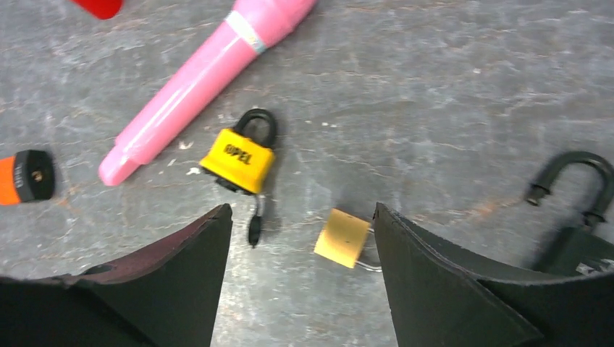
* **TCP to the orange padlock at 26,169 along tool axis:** 9.0 cm.
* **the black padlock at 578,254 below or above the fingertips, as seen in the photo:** Below.
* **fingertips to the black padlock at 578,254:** 18.4 cm.
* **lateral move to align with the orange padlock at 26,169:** 23.9 cm left.
